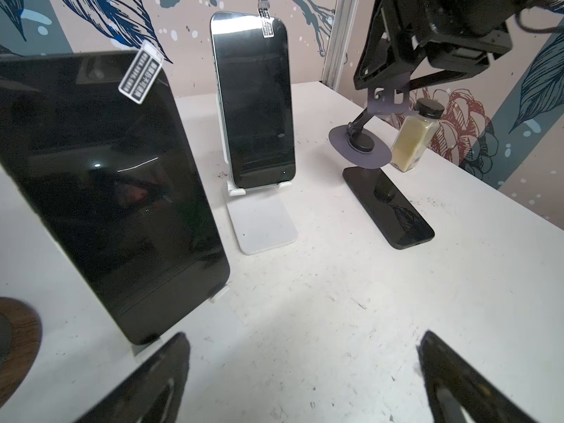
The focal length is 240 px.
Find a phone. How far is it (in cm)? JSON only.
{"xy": [251, 57], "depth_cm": 21.9}
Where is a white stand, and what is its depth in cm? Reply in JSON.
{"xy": [265, 230], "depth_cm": 27.2}
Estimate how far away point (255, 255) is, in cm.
25.4
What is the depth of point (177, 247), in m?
0.149
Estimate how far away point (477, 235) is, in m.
0.340
